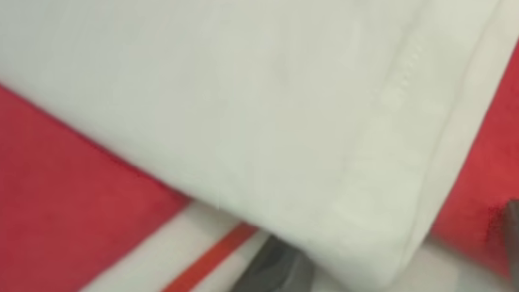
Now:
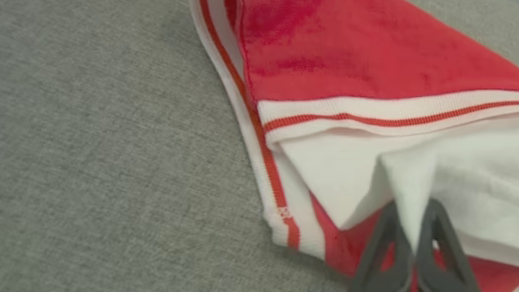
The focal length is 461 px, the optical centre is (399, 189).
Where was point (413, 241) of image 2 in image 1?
moved
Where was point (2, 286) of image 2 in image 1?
out of view
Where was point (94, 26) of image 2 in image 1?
out of view
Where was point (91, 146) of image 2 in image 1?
out of view
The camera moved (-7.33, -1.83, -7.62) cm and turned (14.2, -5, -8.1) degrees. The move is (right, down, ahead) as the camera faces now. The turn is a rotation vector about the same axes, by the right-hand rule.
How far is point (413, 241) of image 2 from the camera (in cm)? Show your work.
Same point in image 1: it moved, so can't triangulate
Depth by eye ≈ 8.6 cm
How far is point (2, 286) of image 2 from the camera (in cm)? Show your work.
Same point in image 1: out of view, so can't triangulate
Depth by eye ≈ 11.6 cm
